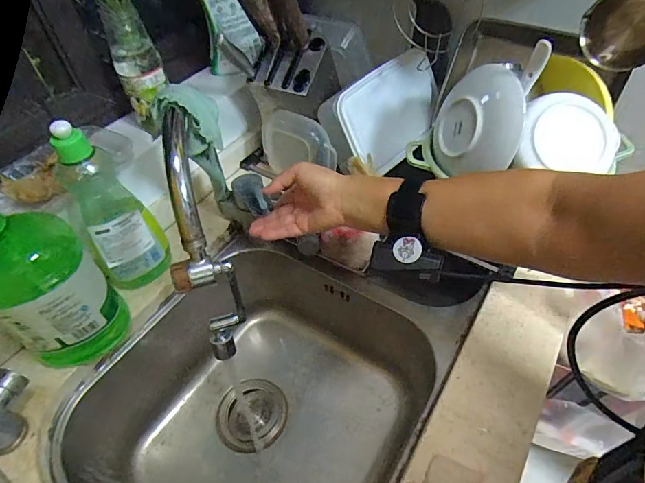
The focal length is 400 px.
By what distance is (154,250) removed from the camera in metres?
0.562

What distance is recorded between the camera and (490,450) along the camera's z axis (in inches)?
16.92

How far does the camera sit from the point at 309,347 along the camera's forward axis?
2.388 feet

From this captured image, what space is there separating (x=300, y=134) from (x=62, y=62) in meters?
0.331

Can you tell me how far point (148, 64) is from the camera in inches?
21.46

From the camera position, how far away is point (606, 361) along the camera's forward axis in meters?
0.519

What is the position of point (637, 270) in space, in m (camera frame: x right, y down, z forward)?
(0.223, 0.021, 0.284)

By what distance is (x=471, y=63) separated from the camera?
2.376ft

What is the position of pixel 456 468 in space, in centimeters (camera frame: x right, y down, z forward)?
(13.8, 23.3, 41.6)

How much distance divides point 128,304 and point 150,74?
320mm

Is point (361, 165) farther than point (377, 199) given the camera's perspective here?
Yes

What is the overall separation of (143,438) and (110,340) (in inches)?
8.04

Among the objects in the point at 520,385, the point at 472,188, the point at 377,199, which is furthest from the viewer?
the point at 520,385

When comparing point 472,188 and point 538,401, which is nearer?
point 472,188

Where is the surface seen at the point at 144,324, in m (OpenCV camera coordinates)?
(-0.251, 0.117, 0.575)

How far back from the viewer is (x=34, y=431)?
1.511 ft

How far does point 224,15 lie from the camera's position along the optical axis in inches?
25.25

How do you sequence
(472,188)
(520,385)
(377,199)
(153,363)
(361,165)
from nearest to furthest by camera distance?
(472,188) < (377,199) < (520,385) < (361,165) < (153,363)

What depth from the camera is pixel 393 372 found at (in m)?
0.676

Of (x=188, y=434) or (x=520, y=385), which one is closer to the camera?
(x=520, y=385)

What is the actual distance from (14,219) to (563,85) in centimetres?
68.5

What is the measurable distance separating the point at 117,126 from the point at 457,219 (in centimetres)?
50.4

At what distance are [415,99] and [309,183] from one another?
320mm
